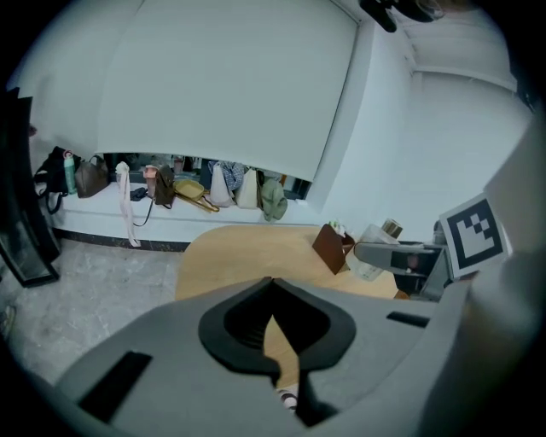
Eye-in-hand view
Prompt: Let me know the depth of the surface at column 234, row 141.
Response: 748 mm

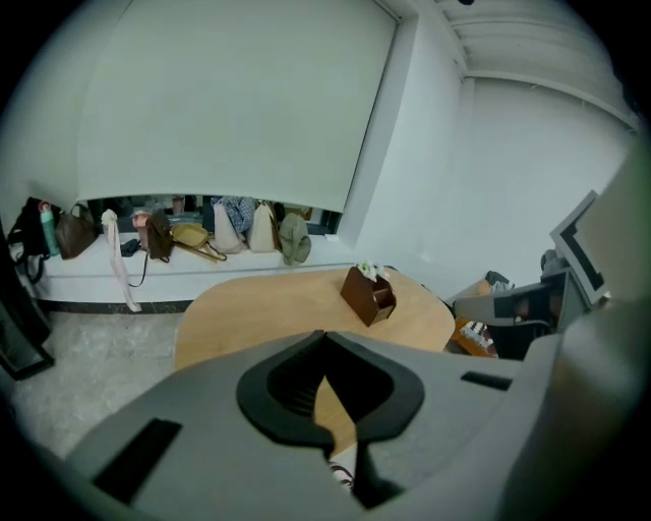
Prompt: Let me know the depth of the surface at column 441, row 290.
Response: 1461 mm

